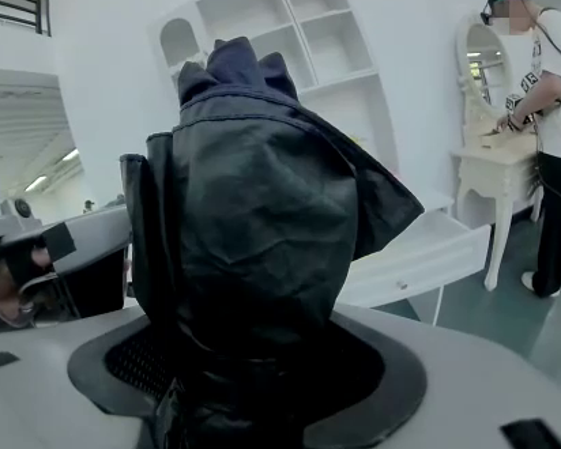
**Question:** Camera distance of point (232, 10)? Answer in cm.
**Answer:** 75.3 centimetres.

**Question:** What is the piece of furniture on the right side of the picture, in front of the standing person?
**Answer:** It is a white dressing table with a mirror.

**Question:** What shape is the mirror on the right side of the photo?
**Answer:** Oval

**Question:** Compute the depth of the point at pixel (249, 212) in camera coordinates. Answer in cm.
**Answer:** 7.1 centimetres.

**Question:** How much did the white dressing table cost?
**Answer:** The photo doesn't show what the dressing table cost, so I can't tell.

